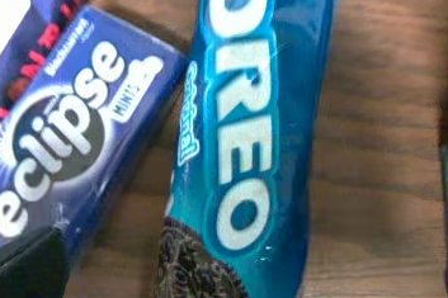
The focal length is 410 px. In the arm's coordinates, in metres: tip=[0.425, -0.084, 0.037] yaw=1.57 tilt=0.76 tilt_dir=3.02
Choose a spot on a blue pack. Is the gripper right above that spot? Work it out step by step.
Blue pack: at (232, 255)
Going straight down, the gripper lands at: (249, 251)
Gap right in the picture ≈ -0.003 m
Gap up in the picture ≈ 0.000 m
Picture right, in the arm's axes = (cos(yaw), sin(yaw)) = (cos(1.57), sin(1.57)) = (0.001, 1.000)
Picture up, in the arm's axes = (-sin(yaw), cos(yaw)) = (-1.000, 0.001)
Move = gap right * picture right + gap up * picture up = -0.003 * (0.001, 1.000) + 0.000 * (-1.000, 0.001) = (0.000, -0.003) m
Goal = tip + move = (0.425, -0.084) + (0.000, -0.003) = (0.425, -0.087) m
Length of the move = sqrt(0.000^2 + (-0.003)^2) = 0.003 m
Lined up (within 0.02 m)? 0.003 < 0.02, so yes
